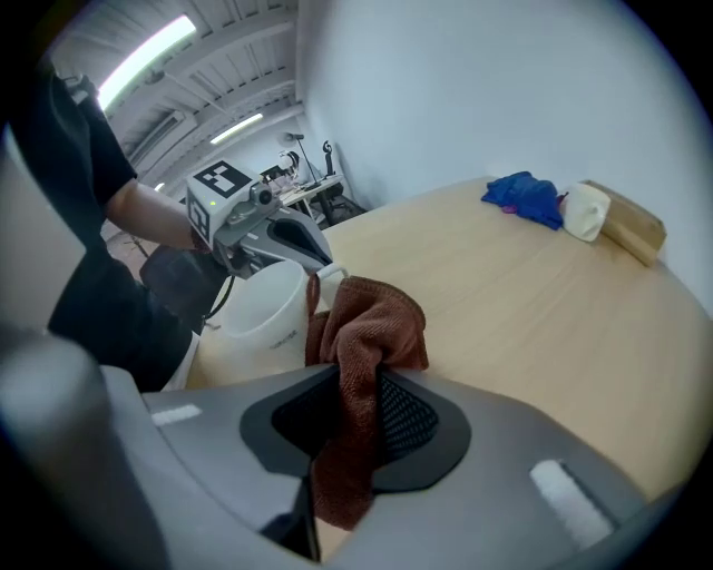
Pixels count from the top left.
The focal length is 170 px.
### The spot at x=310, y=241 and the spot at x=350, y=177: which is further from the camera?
Probably the spot at x=350, y=177.

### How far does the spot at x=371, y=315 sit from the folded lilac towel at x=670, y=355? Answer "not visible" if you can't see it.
not visible

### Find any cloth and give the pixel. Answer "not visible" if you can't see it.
x=374, y=328

